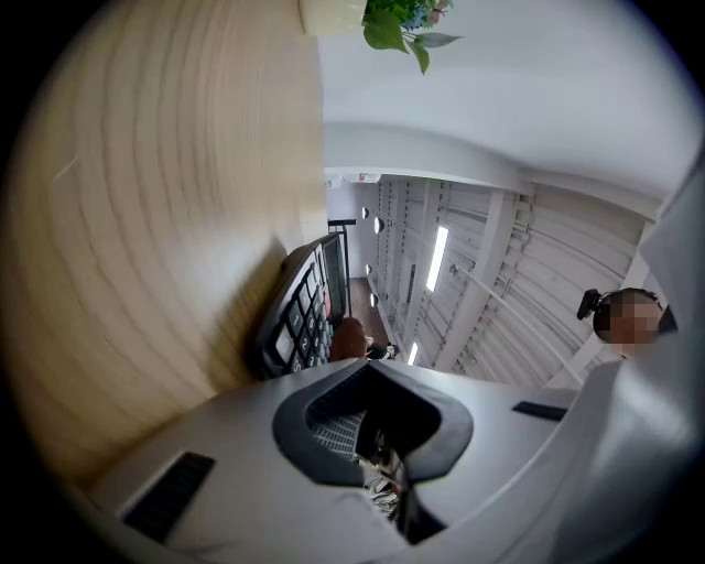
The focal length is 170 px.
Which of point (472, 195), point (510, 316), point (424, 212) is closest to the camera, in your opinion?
point (510, 316)

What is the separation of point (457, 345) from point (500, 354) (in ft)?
2.721

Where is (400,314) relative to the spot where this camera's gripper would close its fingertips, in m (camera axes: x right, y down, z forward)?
(0.942, 1.031, 4.442)

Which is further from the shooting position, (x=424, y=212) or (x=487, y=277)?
(x=424, y=212)

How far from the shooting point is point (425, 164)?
1.065 m

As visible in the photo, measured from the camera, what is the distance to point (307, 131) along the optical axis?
218mm

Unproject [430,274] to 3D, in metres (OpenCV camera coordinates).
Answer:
(1.142, -0.021, 2.884)

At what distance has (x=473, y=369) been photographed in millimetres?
2448

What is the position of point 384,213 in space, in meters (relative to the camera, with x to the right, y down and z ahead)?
(0.542, -1.867, 4.728)

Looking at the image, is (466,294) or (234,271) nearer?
(234,271)

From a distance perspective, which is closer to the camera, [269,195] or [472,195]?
[269,195]

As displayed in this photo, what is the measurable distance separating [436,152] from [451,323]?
9.722 feet

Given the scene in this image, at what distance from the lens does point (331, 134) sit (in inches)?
34.17

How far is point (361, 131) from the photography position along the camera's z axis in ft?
2.898

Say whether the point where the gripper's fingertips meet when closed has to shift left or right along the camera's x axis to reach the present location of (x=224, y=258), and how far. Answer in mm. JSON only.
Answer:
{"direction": "left", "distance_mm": 66}

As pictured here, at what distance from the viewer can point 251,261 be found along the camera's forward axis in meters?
0.078

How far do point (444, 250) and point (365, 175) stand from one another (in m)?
1.660

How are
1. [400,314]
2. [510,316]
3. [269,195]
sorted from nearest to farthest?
1. [269,195]
2. [510,316]
3. [400,314]

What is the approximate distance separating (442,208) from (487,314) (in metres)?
2.248

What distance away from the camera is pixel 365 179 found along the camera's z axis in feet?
5.984

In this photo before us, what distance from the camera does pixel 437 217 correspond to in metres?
3.354

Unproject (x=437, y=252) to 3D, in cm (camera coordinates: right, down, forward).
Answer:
(117.3, -38.4, 260.8)

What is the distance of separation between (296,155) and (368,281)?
488.0 cm

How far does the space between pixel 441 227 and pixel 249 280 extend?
109.27 inches

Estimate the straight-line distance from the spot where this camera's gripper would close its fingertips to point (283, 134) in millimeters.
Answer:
201

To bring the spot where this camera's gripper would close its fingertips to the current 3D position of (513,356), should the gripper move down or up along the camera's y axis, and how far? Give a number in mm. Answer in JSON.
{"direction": "down", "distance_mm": 1049}

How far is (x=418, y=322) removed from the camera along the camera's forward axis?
428.8cm
